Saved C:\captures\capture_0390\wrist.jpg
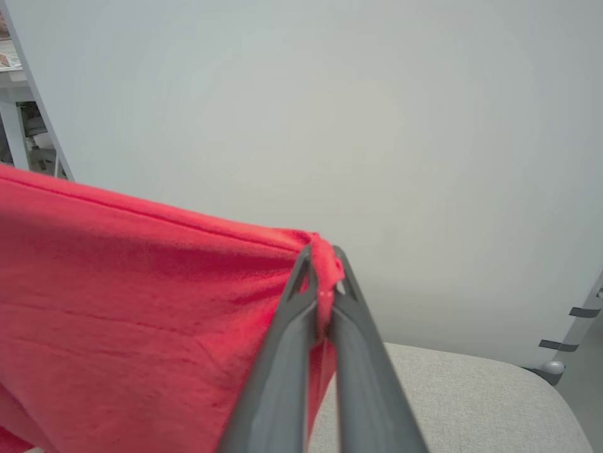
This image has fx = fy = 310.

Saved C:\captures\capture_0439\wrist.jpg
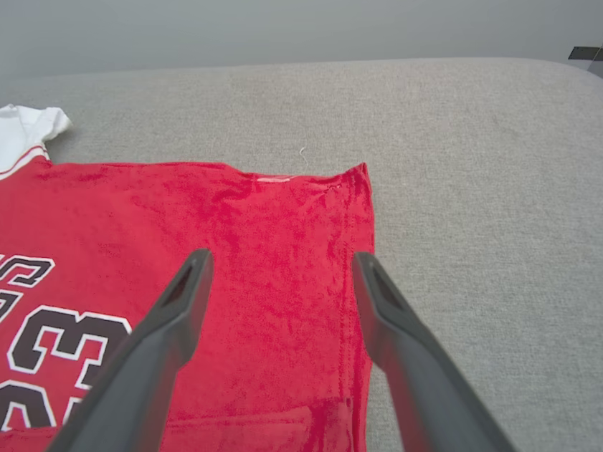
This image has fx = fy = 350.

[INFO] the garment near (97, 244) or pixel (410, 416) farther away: The garment near (97, 244).
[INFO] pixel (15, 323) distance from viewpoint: 21 centimetres.
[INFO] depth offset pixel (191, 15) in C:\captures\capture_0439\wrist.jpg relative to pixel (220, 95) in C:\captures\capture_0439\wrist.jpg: 20 centimetres.
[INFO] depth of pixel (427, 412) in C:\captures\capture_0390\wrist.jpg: 40 centimetres.
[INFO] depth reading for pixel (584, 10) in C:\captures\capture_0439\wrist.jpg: 50 centimetres.
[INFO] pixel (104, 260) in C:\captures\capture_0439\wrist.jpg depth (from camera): 24 centimetres.
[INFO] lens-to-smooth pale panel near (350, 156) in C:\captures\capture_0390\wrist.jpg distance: 54 centimetres.
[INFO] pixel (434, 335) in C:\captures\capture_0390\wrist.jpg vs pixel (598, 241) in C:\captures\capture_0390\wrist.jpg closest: Pixel (598, 241) in C:\captures\capture_0390\wrist.jpg.
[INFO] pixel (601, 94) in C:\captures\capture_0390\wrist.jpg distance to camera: 37 centimetres.
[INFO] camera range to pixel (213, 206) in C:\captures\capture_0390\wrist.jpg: 70 centimetres.
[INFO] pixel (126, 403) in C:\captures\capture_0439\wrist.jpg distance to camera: 6 centimetres.
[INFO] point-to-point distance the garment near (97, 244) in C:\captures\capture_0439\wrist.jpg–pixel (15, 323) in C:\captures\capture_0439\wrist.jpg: 7 centimetres.
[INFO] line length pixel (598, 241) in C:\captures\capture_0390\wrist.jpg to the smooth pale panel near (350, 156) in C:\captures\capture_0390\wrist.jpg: 42 centimetres.
